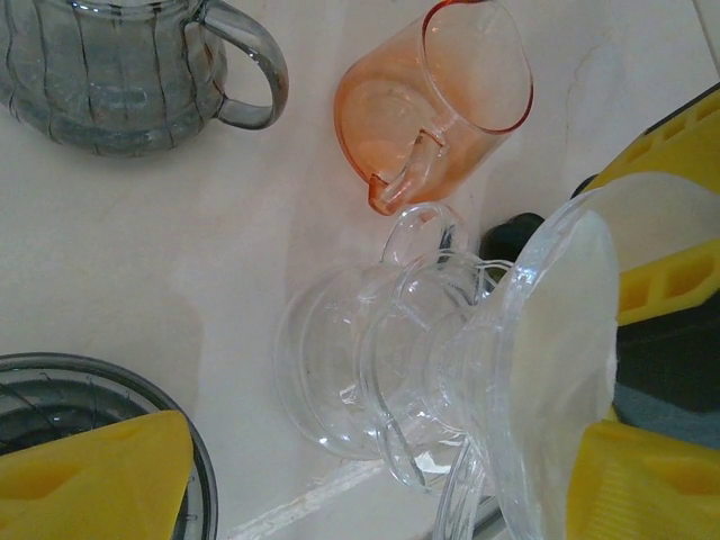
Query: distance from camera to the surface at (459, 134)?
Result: 8.7 inches
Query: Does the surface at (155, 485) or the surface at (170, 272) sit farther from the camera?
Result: The surface at (170, 272)
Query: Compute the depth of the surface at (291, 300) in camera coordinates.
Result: 9.8 inches
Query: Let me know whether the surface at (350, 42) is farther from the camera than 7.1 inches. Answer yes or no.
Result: Yes
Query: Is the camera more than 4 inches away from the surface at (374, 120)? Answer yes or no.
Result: Yes
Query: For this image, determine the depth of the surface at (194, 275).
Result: 9.0 inches
